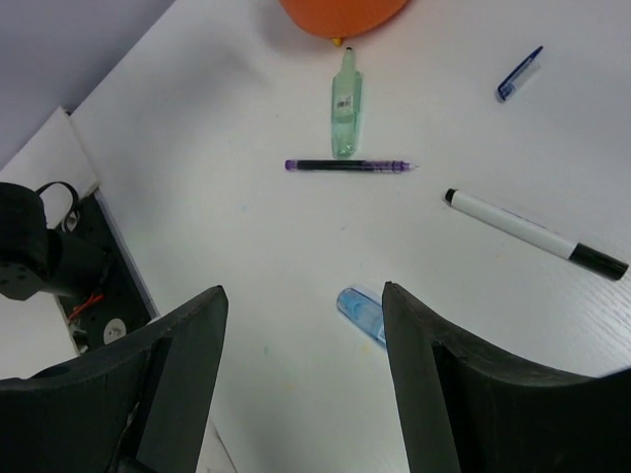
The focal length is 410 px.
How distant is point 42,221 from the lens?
35.9 centimetres

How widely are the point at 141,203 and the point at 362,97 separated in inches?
10.48

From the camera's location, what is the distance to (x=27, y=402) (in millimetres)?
48

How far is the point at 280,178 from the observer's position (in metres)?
0.380

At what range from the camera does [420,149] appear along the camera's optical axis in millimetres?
330

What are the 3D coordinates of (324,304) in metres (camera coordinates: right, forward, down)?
(0.007, 0.325, 0.055)

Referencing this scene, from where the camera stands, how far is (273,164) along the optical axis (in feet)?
1.277

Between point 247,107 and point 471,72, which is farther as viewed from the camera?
point 247,107

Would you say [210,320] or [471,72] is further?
[471,72]

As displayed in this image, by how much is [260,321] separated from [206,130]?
0.224 meters

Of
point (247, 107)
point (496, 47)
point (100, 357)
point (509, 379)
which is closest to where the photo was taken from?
point (509, 379)

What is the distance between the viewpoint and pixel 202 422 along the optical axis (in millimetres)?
116

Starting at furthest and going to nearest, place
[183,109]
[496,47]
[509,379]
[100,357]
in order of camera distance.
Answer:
[183,109] > [496,47] > [100,357] > [509,379]

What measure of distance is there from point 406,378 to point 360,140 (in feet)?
0.902

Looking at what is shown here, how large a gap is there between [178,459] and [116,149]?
48.3cm

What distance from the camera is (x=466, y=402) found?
2.55 inches

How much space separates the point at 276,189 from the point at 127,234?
189 millimetres

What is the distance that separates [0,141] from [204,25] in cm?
33.9

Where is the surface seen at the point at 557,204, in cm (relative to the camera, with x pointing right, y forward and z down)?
(16.5, 27.5, -2.2)

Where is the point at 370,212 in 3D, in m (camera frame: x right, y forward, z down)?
(0.044, 0.332, -0.020)

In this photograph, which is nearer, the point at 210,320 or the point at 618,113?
the point at 210,320

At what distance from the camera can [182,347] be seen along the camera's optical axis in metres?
0.100

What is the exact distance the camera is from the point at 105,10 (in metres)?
0.532
